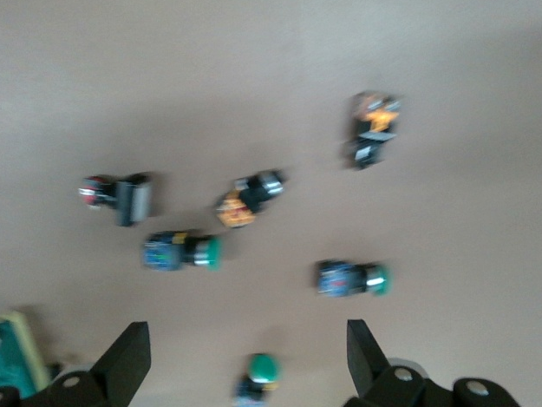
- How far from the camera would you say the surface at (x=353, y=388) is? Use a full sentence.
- The camera depth at the surface at (x=353, y=388) is 48 centimetres.
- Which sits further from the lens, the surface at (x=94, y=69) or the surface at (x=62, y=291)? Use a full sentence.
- Of the surface at (x=62, y=291) and the surface at (x=94, y=69), the one farther from the camera is the surface at (x=62, y=291).
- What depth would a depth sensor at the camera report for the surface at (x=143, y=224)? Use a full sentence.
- The distance between the camera and the surface at (x=143, y=224) comes out to 38 centimetres.
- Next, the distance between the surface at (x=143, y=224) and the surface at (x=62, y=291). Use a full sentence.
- The surface at (x=143, y=224) and the surface at (x=62, y=291) sit about 13 centimetres from each other.
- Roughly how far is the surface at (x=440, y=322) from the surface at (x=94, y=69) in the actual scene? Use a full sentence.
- A string stretched from the surface at (x=440, y=322) to the surface at (x=94, y=69) would measure 51 centimetres.
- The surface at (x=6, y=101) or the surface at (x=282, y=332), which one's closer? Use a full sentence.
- When the surface at (x=282, y=332) and the surface at (x=6, y=101) are compared by distance to the camera, the closer is the surface at (x=6, y=101).
